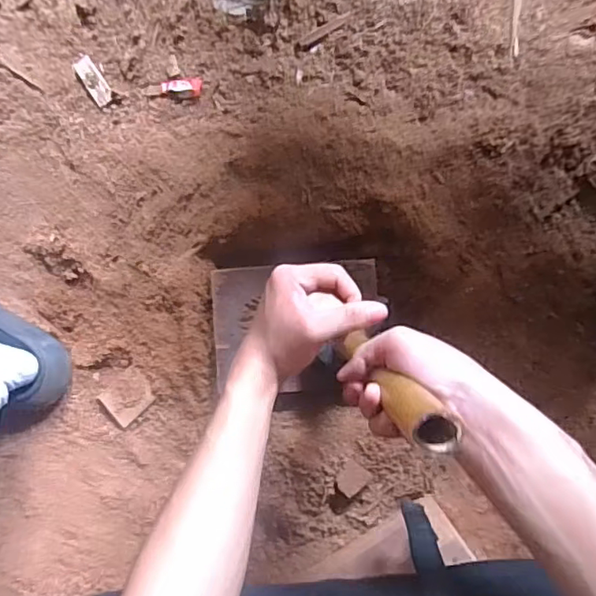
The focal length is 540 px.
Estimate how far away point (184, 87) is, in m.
0.61
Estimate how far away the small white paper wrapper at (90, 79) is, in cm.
64.7
